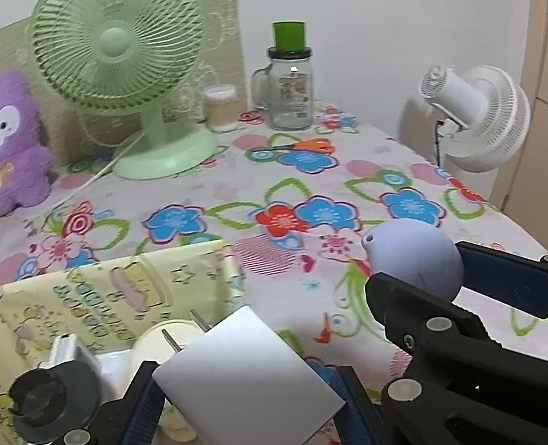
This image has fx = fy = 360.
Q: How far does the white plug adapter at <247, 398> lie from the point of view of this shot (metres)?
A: It's about 0.090 metres away.
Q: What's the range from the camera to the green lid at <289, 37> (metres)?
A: 0.515 metres or so.
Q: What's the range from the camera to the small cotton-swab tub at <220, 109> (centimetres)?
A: The depth is 59.2 centimetres.
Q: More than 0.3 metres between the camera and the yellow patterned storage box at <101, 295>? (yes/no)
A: No.
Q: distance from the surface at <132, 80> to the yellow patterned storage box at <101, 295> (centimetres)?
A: I get 27.4 centimetres.
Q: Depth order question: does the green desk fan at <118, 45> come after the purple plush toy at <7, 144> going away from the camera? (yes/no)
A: No.
